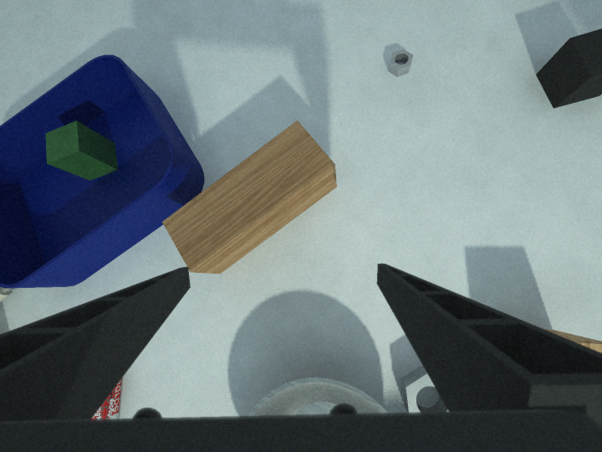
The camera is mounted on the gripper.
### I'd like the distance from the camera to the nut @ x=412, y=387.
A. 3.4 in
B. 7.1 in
B

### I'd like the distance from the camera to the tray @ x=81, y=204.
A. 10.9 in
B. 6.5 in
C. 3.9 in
A

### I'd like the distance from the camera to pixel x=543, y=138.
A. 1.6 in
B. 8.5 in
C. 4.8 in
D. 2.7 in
B

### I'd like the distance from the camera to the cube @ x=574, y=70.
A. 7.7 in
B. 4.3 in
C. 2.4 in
A

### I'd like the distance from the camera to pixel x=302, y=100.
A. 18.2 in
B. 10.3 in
B

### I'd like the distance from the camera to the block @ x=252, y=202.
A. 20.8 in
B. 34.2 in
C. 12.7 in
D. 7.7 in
D

